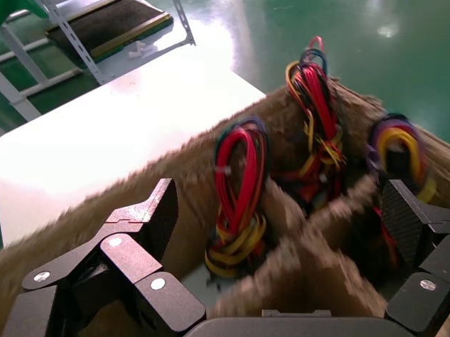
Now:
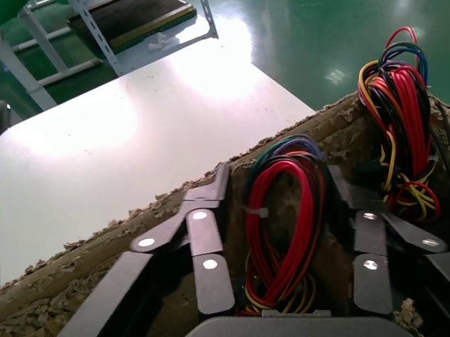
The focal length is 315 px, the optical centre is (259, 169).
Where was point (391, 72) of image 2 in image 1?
[304, 69]
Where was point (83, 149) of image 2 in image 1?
[73, 152]
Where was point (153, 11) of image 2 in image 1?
[130, 21]
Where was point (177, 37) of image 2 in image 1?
[155, 44]
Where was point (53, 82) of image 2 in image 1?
[35, 93]
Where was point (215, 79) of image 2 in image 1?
[192, 83]
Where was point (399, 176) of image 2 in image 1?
[319, 141]
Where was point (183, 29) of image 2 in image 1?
[161, 37]
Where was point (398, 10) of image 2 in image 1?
[367, 11]
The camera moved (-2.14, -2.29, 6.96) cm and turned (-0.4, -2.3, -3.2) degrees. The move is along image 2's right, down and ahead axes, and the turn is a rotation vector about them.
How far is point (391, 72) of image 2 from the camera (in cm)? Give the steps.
Match in image 1: (304, 69)
Lens distortion: small
With the camera's turn undone = (304, 69) rotated by (0.4, 2.3, 3.2) degrees = (323, 69)
Shift in x = 323 - 391 = -68 px
Pixels from centre = 323 - 259 = 64 px
Depth = (focal length * move right - pixels from centre * move ahead) / shift = (315 * (-2.14) - 64 * 6.96) / (-68) = (-674.1 - 445.44) / (-68) = -1119.54 / (-68) = 16.5 cm
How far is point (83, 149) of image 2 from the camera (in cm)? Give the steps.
Match in image 1: (73, 152)
Lens distortion: small
With the camera's turn undone = (73, 152) rotated by (0.4, 2.3, 3.2) degrees = (91, 140)
Shift in y = 140 - 149 = -9 px, too small to triangulate
Estimated depth ≈ 64.9 cm
